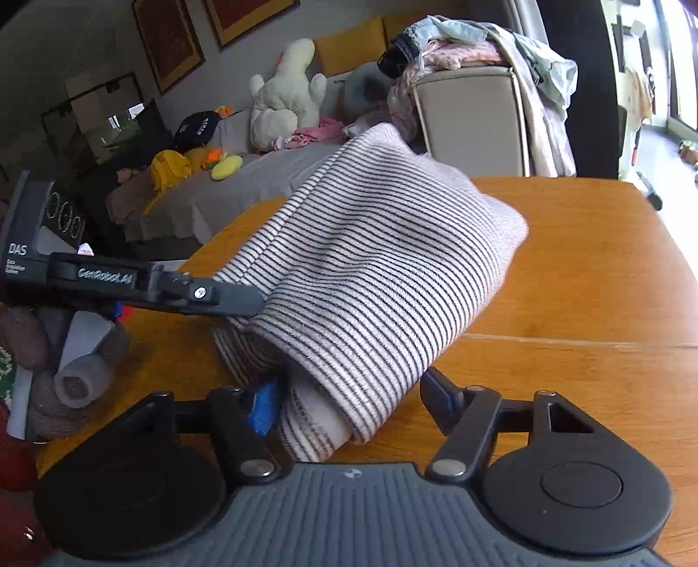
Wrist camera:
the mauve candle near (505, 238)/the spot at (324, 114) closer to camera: not found
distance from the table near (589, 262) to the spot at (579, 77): 1.067m
